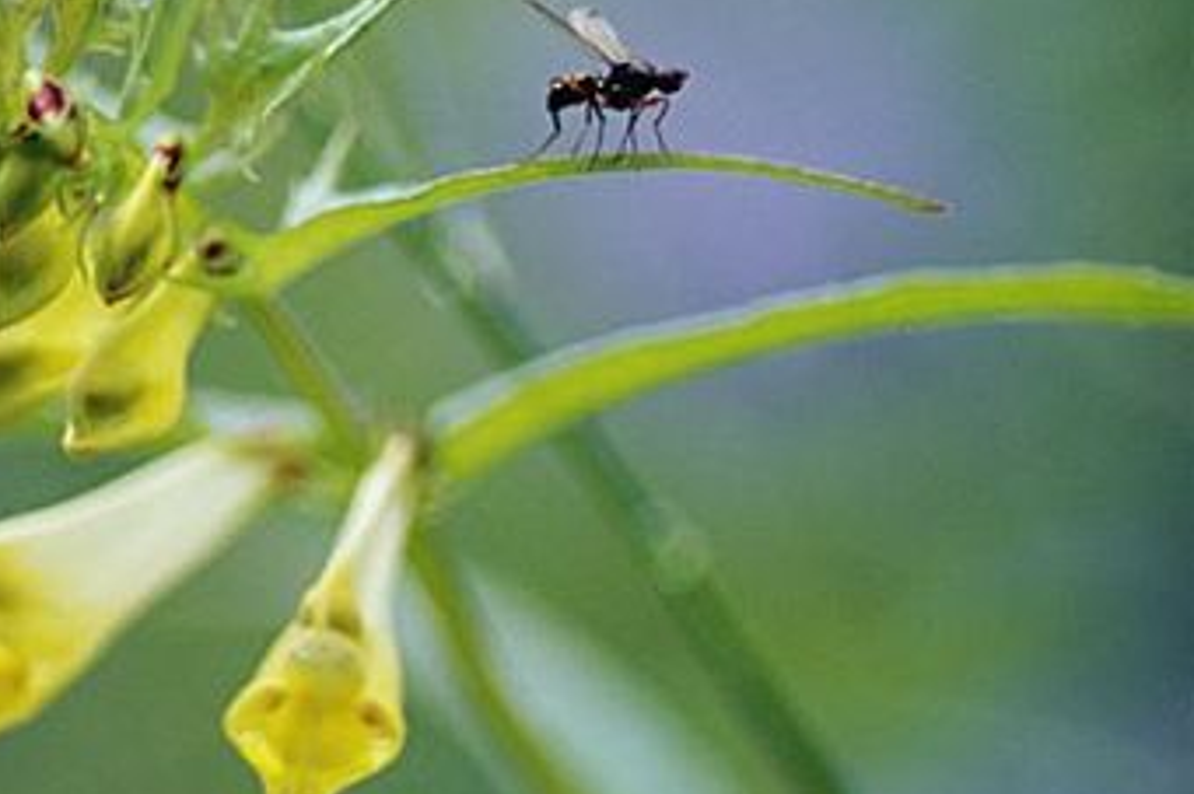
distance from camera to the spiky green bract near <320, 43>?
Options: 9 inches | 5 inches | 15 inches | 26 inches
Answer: 5 inches
